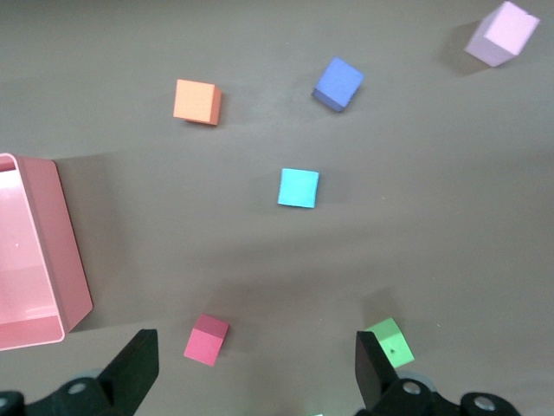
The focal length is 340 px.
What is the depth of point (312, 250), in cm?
63.8
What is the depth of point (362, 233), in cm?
63.1
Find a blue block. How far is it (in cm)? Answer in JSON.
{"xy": [341, 80], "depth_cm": 53.0}
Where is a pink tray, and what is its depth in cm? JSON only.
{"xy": [33, 205], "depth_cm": 53.3}
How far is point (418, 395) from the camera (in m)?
0.100
